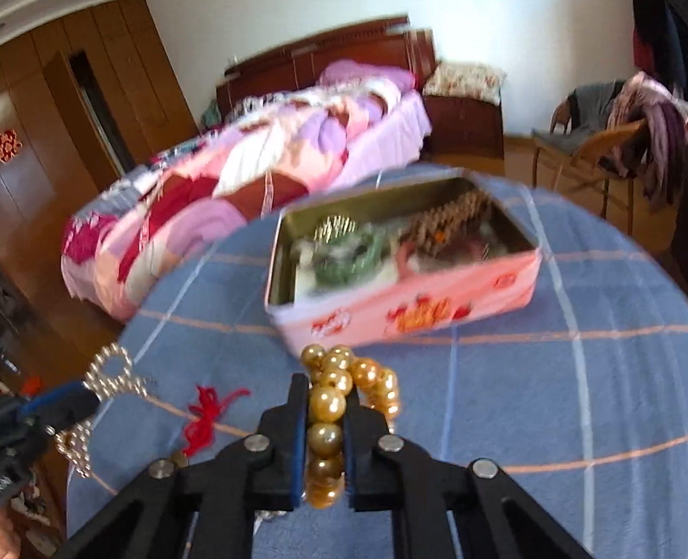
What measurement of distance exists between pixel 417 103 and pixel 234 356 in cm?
195.8

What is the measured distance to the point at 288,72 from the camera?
83.74 inches

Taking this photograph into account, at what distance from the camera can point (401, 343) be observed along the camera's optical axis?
20.9cm

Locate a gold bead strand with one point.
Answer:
(328, 406)

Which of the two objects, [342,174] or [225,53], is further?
[225,53]

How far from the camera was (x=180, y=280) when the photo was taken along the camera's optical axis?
32.5 centimetres

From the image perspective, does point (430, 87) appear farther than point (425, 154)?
No

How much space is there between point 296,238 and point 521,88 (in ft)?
7.674

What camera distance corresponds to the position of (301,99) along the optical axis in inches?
62.26

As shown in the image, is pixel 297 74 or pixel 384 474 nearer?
pixel 384 474

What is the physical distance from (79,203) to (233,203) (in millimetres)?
2528

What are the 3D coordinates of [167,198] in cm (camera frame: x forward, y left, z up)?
(79.5, 51.7, 25.4)

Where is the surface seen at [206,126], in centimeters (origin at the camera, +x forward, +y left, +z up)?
(272.1, 138.6, 162.7)

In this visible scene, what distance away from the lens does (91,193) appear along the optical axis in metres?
2.052

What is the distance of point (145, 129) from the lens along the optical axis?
2494 mm

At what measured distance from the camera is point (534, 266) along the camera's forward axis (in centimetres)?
18.4

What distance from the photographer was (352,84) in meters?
1.602
